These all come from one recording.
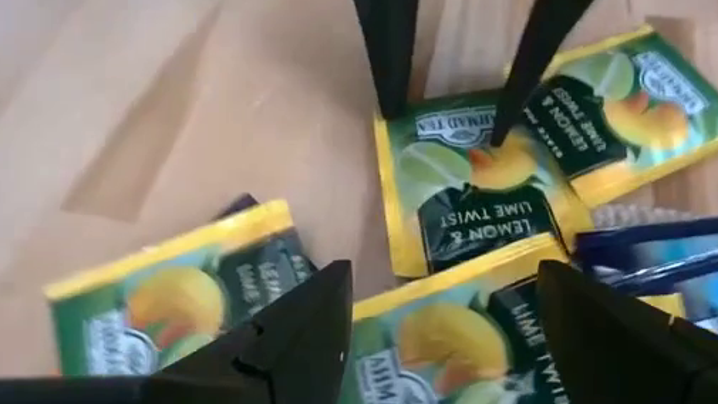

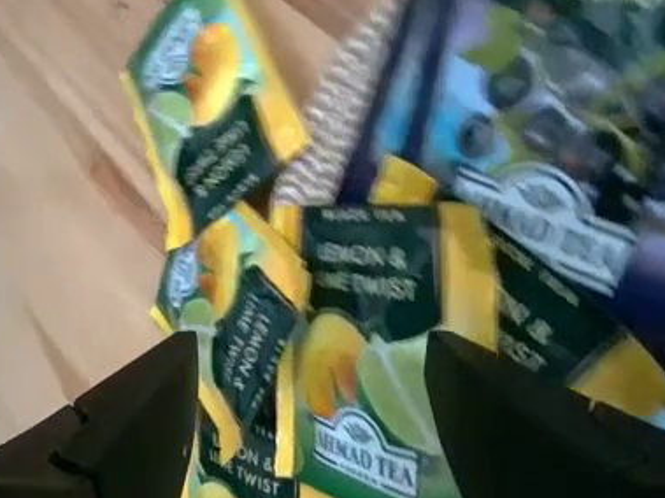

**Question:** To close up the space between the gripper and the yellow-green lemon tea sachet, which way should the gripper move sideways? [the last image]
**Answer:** Left

